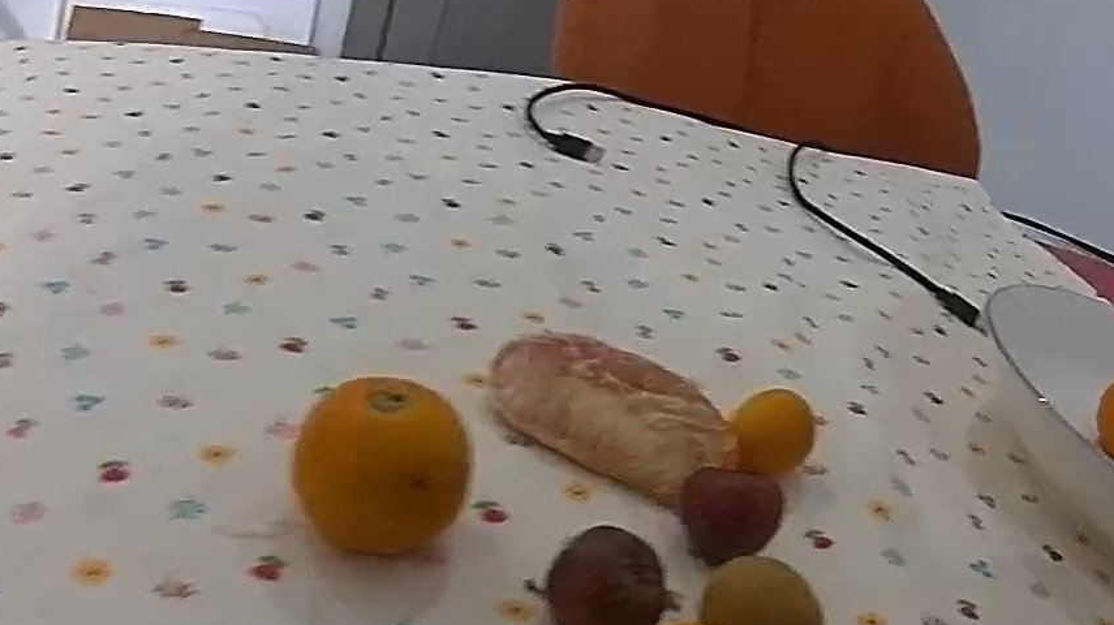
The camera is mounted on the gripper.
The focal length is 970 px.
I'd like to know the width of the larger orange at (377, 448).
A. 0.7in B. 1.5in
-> B.
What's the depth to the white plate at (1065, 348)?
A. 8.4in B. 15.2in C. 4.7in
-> B.
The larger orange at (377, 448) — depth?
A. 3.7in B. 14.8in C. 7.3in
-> C.
